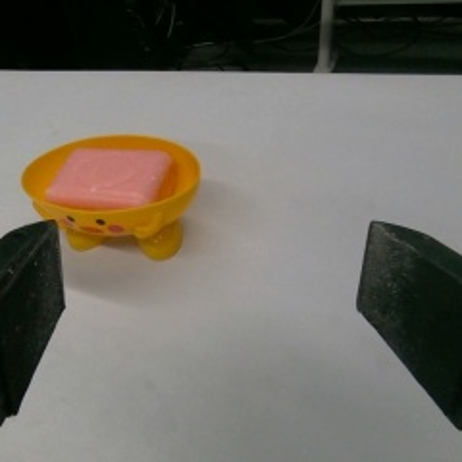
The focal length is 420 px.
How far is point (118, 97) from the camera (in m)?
0.447
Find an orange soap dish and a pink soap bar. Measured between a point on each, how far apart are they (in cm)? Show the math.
Orange soap dish: at (147, 222), depth ≈ 25.0 cm
Pink soap bar: at (106, 178), depth ≈ 26.8 cm
Difference in the image plane ≈ 3.9 cm
Depth difference = 26.8 - 25.0 = 1.8 cm
Distance = sqrt(difference in the image plane^2 + depth difference^2) = sqrt(3.9^2 + 1.8^2) = 4.3 cm
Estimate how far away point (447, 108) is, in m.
0.332
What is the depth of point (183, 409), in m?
0.218
